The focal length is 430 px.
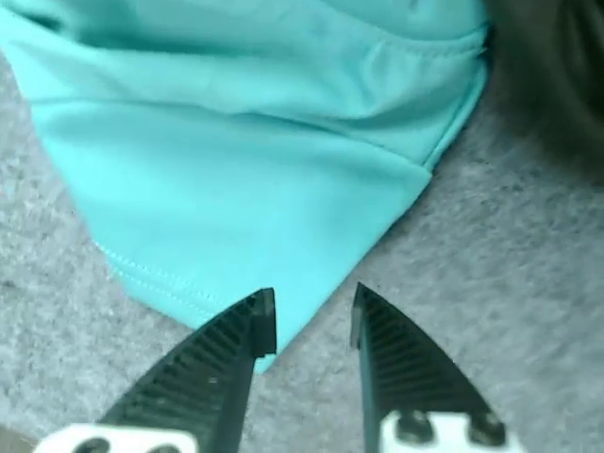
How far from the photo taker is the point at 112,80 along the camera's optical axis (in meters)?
0.132

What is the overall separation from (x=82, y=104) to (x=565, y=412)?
8.07 inches

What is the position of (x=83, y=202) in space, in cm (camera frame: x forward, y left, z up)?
(15.5, 7.8, 0.9)

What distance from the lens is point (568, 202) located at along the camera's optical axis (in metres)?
0.143

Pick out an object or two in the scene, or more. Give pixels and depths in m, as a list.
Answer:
- teal shirt [254,141]: 0.145 m

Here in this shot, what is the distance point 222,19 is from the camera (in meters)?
0.122

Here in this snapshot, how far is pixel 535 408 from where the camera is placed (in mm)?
163

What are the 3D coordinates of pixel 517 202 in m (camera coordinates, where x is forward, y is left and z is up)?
(0.145, -0.074, 0.009)

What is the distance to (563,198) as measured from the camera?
143 millimetres

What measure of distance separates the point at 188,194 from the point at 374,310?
7.8 centimetres

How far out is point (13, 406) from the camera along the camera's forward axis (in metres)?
0.204

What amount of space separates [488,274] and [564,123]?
2.19 inches

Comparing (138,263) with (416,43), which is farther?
(138,263)

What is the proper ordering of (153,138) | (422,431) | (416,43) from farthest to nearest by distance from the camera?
(153,138) > (416,43) > (422,431)

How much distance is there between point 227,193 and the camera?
15.3cm

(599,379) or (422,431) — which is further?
(599,379)

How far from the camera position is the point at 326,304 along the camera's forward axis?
0.166 m
